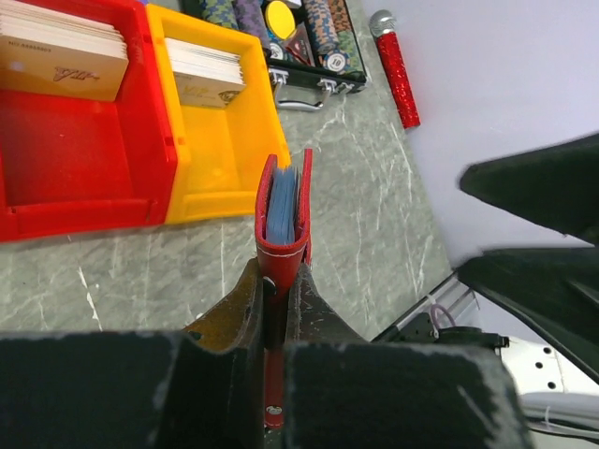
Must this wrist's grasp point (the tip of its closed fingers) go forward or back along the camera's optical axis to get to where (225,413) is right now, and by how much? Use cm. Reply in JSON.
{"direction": "back", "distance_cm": 9.6}

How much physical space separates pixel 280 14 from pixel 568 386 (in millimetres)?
565

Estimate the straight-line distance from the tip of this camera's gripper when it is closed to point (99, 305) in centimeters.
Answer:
22.5

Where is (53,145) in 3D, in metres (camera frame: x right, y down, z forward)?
(-0.203, -0.068, 0.301)

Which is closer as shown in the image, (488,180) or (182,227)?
(488,180)

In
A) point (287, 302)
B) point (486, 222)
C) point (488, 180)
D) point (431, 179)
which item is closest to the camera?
point (287, 302)

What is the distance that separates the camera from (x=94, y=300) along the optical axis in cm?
30.0

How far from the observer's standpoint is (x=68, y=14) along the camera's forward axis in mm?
281

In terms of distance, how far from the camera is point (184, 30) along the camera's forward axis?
332 mm

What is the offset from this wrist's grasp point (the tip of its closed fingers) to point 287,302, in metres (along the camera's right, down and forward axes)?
(0.003, 0.003, -0.050)

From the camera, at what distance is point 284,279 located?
0.12 m

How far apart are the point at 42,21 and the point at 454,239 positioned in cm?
70.3

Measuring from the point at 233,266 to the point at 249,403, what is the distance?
340 millimetres

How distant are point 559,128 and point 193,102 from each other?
55.0 centimetres

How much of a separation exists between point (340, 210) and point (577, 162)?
374mm

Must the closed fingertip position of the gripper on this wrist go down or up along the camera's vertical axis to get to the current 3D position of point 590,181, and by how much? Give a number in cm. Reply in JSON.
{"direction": "up", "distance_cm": 3.8}

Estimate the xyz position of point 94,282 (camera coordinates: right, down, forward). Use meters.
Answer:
(-0.170, 0.046, 0.302)

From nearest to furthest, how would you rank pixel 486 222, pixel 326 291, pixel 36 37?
pixel 36 37, pixel 326 291, pixel 486 222

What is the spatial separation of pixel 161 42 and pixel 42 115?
0.12 metres

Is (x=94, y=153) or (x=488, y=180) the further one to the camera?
(x=94, y=153)

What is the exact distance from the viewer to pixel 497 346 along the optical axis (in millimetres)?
416

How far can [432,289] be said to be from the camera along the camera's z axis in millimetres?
650

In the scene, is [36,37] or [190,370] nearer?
[190,370]

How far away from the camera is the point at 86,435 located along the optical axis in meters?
0.03

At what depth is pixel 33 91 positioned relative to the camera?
29.7cm

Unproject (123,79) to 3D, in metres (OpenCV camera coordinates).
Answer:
(-0.157, -0.132, 0.325)

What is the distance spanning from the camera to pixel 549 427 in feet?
2.15
